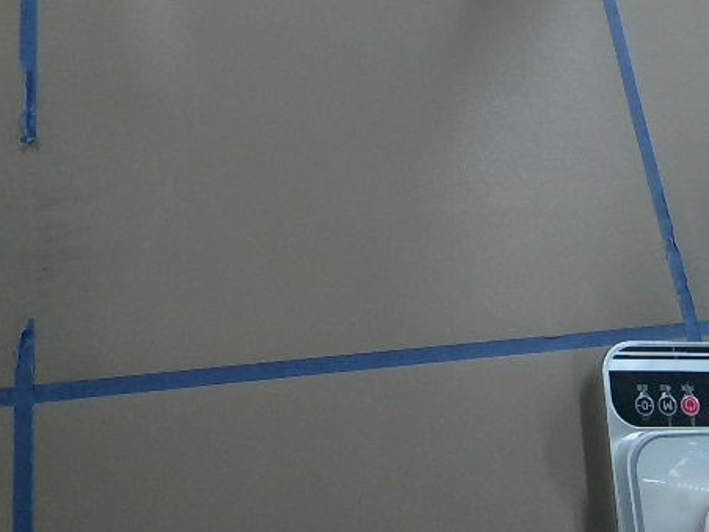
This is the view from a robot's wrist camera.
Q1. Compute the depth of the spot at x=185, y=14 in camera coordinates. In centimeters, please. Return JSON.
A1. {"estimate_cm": 48.5}

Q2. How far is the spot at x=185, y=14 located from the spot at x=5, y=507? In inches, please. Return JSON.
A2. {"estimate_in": 12.3}

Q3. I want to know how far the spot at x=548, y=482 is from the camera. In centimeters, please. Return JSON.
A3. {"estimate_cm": 41.7}

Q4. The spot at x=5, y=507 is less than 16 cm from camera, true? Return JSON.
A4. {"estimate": false}

